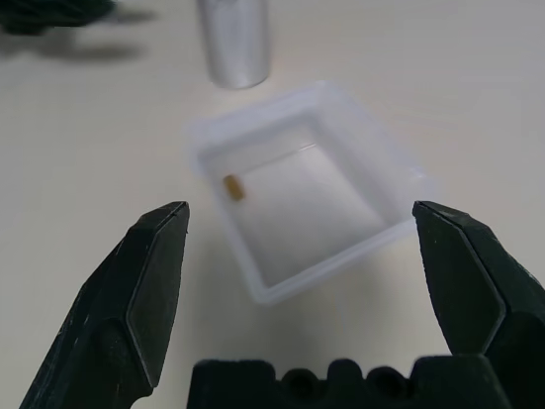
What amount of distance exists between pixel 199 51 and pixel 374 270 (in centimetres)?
27.4

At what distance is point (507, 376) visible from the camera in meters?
0.080

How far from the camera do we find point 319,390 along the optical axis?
63 mm

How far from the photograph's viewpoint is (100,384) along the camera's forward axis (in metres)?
0.071

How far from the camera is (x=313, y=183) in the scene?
0.254m

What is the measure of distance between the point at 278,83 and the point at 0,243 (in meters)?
0.236

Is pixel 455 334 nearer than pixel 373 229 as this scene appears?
Yes

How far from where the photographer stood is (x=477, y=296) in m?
0.087

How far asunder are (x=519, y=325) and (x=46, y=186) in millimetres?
286

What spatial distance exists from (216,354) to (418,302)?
106 mm

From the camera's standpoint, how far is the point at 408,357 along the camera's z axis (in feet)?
0.612

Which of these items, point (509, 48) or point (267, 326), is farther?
point (509, 48)

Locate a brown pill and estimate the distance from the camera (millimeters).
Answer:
(233, 187), 253 millimeters

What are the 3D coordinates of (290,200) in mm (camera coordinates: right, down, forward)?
(11, -3, 246)

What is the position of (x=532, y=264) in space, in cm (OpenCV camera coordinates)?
(14.1, 3.3, 21.2)

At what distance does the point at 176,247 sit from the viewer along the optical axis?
0.110 m

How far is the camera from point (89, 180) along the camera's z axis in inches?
10.75

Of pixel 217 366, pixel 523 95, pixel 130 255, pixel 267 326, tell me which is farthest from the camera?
pixel 523 95
